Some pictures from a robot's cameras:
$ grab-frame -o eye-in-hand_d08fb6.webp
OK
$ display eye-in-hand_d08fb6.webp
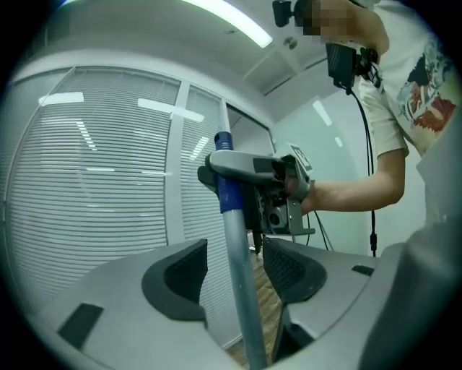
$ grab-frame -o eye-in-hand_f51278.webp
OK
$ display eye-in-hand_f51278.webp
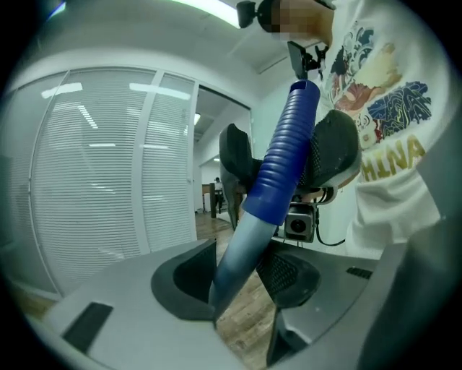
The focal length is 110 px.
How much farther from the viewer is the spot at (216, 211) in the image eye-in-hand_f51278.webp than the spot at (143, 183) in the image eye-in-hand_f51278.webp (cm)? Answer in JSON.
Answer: {"answer_cm": 330.3}
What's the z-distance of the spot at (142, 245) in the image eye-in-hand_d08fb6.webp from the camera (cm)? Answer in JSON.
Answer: {"answer_cm": 42.2}
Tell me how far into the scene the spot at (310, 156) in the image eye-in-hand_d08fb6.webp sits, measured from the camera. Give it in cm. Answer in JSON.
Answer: {"answer_cm": 125.4}
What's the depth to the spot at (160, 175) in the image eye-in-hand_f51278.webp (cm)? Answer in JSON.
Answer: {"answer_cm": 88.0}
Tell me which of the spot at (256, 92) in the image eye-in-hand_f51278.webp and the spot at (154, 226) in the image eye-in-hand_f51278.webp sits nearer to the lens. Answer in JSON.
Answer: {"answer": "spot at (154, 226) in the image eye-in-hand_f51278.webp"}
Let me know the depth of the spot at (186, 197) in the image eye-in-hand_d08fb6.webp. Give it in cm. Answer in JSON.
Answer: {"answer_cm": 64.9}
